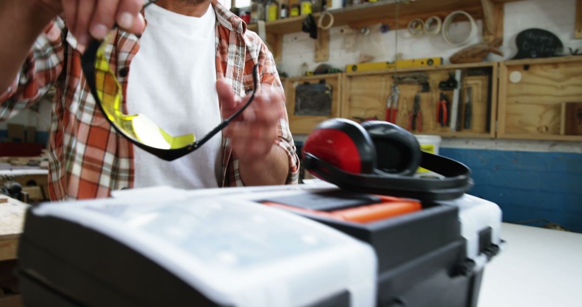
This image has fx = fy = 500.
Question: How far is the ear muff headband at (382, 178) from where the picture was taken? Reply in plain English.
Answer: The ear muff headband at (382, 178) sits about 47.9 cm away.

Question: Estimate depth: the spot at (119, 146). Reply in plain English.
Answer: 69.4 cm, roughly.

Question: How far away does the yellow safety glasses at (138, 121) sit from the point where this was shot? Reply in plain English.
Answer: Maybe 58.6 cm.

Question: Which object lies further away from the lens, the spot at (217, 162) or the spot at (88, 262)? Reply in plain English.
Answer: Probably the spot at (217, 162).

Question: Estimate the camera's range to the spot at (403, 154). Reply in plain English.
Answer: About 53.2 cm.

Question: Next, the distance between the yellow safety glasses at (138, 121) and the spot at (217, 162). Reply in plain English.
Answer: It's about 18.6 cm.

